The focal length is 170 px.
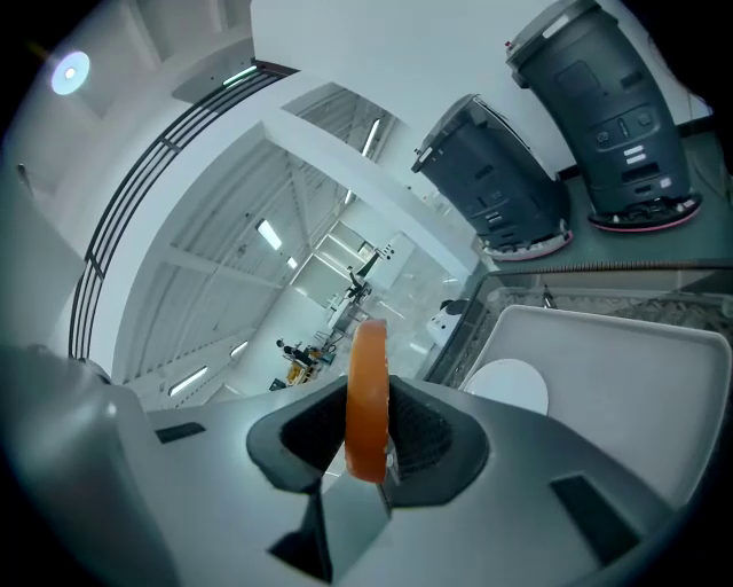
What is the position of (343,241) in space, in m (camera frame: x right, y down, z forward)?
(-0.838, -1.803, 5.752)

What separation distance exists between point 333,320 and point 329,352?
1.812 meters

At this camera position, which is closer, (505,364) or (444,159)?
(505,364)

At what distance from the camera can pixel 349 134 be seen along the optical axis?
2.814 meters

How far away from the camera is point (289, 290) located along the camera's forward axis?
5.536 m

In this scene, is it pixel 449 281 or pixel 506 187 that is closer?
pixel 506 187

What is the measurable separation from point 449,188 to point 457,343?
1049 millimetres

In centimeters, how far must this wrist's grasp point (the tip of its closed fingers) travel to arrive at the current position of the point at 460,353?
38.1

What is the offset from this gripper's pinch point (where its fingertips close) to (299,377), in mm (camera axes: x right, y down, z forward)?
(-2195, 2652, 4996)

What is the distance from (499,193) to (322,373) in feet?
17.336

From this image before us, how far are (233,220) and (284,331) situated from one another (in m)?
4.469

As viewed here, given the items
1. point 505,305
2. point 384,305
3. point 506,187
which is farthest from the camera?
point 384,305

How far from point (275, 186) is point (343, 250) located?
11.841 feet

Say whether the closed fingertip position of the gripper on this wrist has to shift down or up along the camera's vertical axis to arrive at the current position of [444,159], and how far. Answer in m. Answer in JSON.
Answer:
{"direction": "up", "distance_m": 0.832}

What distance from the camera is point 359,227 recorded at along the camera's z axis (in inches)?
223.36

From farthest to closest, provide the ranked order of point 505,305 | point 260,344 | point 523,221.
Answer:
point 260,344
point 523,221
point 505,305

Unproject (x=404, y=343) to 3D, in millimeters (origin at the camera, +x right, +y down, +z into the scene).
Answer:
(528, 697, 2382)

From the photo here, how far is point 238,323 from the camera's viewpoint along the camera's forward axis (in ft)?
13.332

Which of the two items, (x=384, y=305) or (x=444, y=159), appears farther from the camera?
(x=384, y=305)

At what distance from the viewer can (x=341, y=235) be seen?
5.738 metres

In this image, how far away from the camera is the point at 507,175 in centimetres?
67.1

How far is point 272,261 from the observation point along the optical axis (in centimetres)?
395.9

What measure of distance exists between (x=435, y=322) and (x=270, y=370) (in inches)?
254.99

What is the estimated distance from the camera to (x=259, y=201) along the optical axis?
83.40 inches

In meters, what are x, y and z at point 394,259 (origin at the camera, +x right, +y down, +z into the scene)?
(0.667, -0.853, 4.216)

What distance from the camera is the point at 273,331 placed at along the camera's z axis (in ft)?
17.986

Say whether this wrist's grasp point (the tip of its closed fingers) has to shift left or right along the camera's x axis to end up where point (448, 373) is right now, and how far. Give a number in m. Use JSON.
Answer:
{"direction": "right", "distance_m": 0.206}
